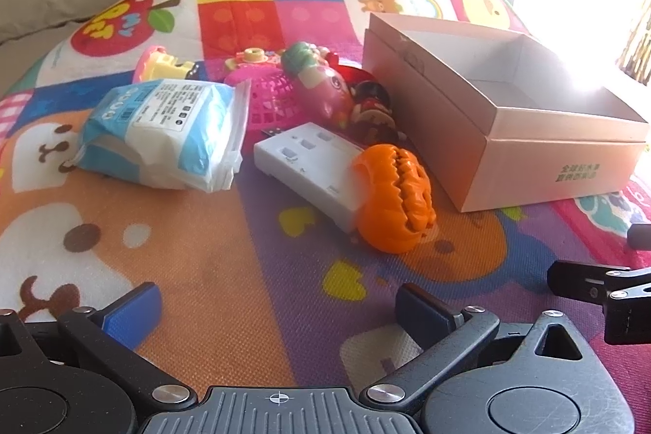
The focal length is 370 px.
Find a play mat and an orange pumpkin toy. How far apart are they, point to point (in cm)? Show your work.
Play mat: at (199, 268), depth ≈ 17.1 cm
Orange pumpkin toy: at (396, 200), depth ≈ 16.1 cm
Difference across the image ≈ 9.8 cm
Depth difference = 17.1 − 16.1 = 1.0 cm
Total distance = √(difference across the image² + depth difference²) = √(9.8² + 1.0²) = 9.9 cm
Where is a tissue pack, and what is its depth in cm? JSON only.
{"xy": [165, 131], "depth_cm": 18.7}
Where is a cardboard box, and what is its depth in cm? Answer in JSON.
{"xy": [506, 122], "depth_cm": 15.8}
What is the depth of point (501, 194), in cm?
19.0
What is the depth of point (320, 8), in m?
0.437
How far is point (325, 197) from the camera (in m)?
0.184
